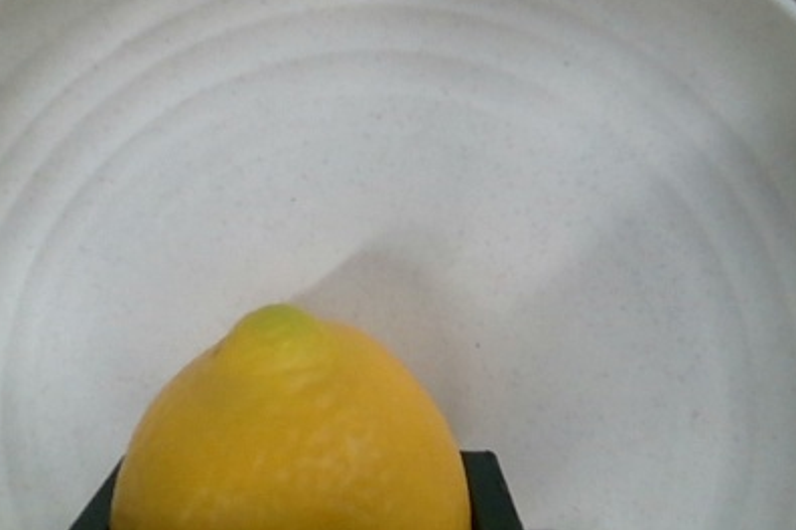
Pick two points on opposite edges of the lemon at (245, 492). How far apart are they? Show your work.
Physical size ≈ 5.5 cm
Opposite edges: (115, 492), (466, 492)
Size in the image = 466 - 115 = 351 px
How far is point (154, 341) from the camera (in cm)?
16.3
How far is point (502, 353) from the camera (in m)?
0.162
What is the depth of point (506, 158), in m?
0.157
